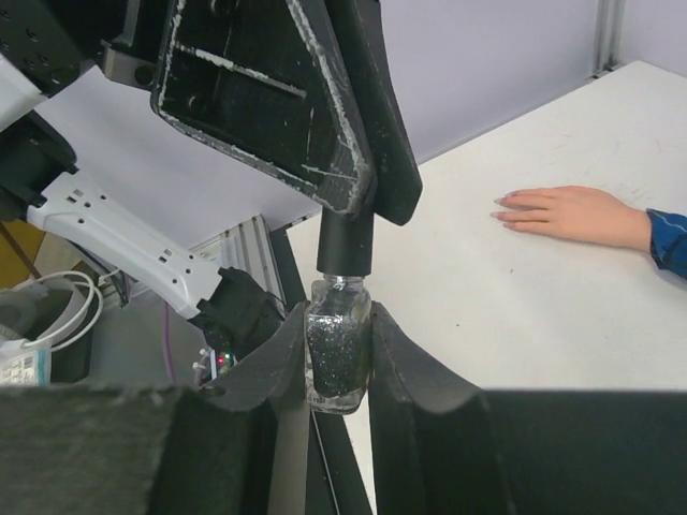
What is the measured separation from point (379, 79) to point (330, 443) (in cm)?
44.9

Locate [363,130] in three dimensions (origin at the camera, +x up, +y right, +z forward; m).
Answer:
(0.034, 0.005, 0.108)

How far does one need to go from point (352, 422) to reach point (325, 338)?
41.4cm

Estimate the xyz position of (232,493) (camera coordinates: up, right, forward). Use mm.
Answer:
(-28, -14, 50)

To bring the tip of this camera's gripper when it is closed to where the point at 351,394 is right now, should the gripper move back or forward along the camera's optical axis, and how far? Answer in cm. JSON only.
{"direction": "back", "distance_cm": 3.7}

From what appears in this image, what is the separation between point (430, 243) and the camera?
24.56 inches

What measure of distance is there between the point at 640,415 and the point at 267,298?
525 mm

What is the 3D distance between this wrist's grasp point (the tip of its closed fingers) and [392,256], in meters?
0.489

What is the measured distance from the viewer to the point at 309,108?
113mm

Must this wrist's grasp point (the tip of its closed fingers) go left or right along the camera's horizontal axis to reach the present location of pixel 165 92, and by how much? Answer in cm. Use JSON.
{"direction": "left", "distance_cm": 5.3}

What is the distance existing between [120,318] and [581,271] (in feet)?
2.445

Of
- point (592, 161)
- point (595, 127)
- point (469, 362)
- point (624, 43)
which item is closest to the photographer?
point (469, 362)

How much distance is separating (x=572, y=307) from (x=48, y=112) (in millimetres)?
756

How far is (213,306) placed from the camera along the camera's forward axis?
0.474 meters

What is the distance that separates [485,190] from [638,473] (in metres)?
0.671

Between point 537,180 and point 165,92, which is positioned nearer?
point 165,92

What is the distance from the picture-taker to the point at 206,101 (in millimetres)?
132

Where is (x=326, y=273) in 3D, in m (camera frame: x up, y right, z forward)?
(-0.003, -0.005, 0.118)

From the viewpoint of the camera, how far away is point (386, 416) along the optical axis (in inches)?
3.15

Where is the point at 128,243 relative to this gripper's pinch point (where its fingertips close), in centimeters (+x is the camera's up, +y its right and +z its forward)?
(3.8, -22.5, 28.6)

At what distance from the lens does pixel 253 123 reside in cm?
12.4

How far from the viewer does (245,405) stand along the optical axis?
0.214ft

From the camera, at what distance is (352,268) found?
0.382 ft

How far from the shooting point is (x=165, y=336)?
0.686m

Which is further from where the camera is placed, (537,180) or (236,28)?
(537,180)

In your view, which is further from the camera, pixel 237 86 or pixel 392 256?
pixel 392 256

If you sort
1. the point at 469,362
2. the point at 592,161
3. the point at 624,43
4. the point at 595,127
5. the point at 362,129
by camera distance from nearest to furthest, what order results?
the point at 362,129, the point at 469,362, the point at 592,161, the point at 595,127, the point at 624,43
